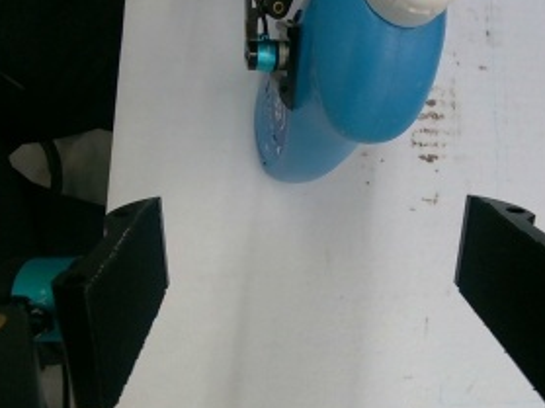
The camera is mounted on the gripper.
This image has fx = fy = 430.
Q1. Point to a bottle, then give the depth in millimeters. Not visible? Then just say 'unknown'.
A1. (372, 59), 151 mm

